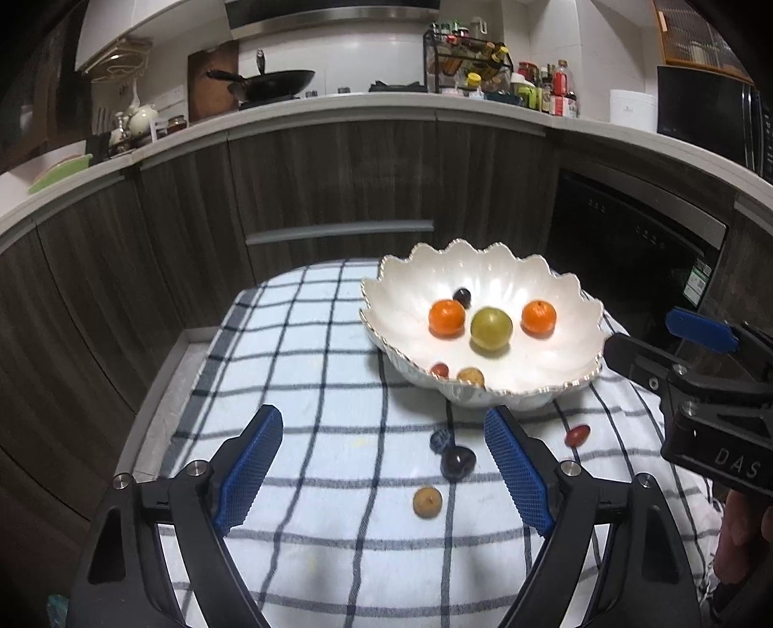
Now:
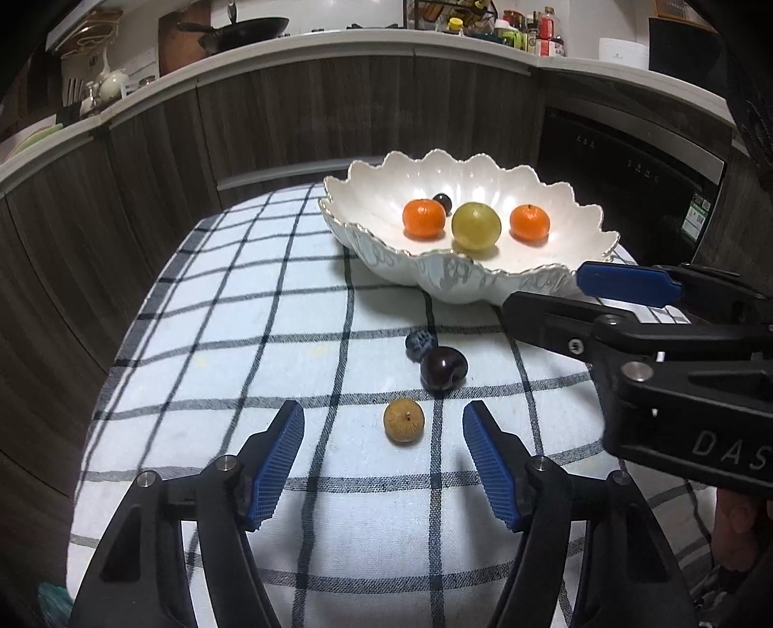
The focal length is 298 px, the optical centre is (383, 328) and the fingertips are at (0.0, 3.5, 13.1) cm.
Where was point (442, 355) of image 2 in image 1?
[457, 453]
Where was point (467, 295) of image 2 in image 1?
[481, 403]
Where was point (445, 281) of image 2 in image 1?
[463, 395]
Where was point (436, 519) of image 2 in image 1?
[447, 569]
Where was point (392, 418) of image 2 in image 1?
[419, 501]
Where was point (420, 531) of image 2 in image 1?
[436, 576]
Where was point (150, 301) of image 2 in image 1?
[203, 378]
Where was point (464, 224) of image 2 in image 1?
[481, 331]
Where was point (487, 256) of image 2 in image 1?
[500, 354]
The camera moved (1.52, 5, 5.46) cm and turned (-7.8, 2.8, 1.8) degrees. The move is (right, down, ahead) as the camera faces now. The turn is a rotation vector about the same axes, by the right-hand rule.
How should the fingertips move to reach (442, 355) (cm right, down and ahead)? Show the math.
Match in image 1: (457, 453)
Lens distortion: too large to triangulate
Depth ≈ 16.9 cm
Right of the camera = (x - centre x) × depth / focal length = (442 - 383) × 16.9 / 298 = 3.3 cm
Down from the camera = (y - centre y) × depth / focal length = (355 - 328) × 16.9 / 298 = 1.5 cm
Offset = (right, down, depth) - fingertips = (3.3, 1.5, 16.9) - (0.0, 3.5, 13.1) = (3.3, -2.0, 3.8) cm
Is that point where the fingertips would close? no
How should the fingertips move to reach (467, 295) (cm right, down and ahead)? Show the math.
Match in image 1: (481, 403)
Lens distortion: too large to triangulate
Depth ≈ 18.5 cm
Right of the camera ≈ 5.4 cm
Down from the camera ≈ -2.1 cm
Offset = (right, down, depth) - fingertips = (5.4, -2.1, 18.5) - (0.0, 3.5, 13.1) = (5.4, -5.6, 5.4) cm
Is that point where the fingertips would close? no
